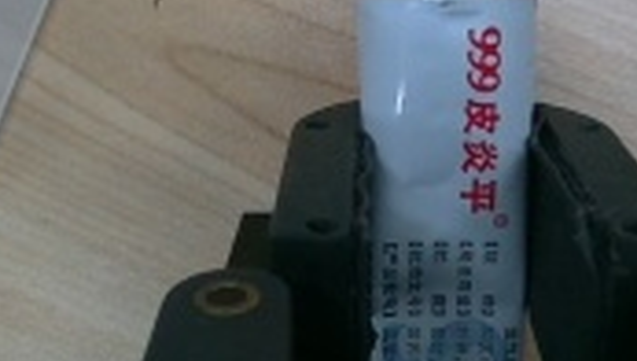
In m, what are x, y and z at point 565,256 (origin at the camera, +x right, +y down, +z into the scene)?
(0.026, 0.008, 0.083)

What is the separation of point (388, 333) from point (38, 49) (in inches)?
3.00

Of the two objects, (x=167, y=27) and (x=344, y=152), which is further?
(x=167, y=27)

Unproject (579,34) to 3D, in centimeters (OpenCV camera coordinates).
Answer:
(4.1, -2.3, 12.1)

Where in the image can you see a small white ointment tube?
(447, 174)

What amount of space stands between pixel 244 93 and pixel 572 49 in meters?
0.052

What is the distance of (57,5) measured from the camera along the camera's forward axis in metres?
0.131

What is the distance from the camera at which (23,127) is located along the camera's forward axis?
13.4 centimetres

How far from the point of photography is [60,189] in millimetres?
135

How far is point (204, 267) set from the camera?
135mm

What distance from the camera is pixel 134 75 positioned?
0.131 meters

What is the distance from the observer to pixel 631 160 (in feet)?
0.278

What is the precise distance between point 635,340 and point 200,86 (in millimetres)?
80

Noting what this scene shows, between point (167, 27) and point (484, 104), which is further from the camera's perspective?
point (167, 27)

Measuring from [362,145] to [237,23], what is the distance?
0.142 feet

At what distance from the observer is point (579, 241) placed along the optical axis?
0.256 feet

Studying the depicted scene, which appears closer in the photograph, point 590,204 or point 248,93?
point 590,204

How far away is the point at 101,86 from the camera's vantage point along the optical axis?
0.433 feet
